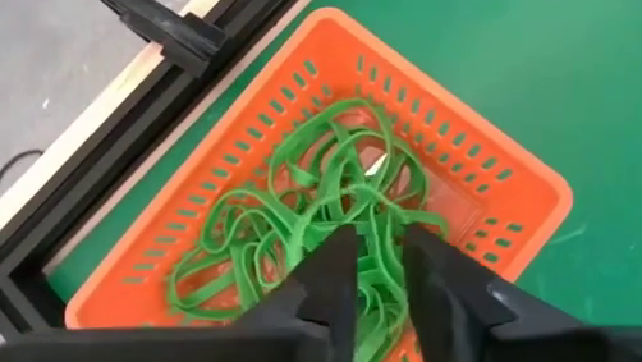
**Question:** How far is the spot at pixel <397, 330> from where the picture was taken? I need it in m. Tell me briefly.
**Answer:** About 0.160 m.

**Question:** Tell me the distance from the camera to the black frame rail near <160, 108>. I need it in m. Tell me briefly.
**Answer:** The black frame rail near <160, 108> sits about 0.206 m away.

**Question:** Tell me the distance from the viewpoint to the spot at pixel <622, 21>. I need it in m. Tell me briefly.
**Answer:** Its depth is about 0.187 m.

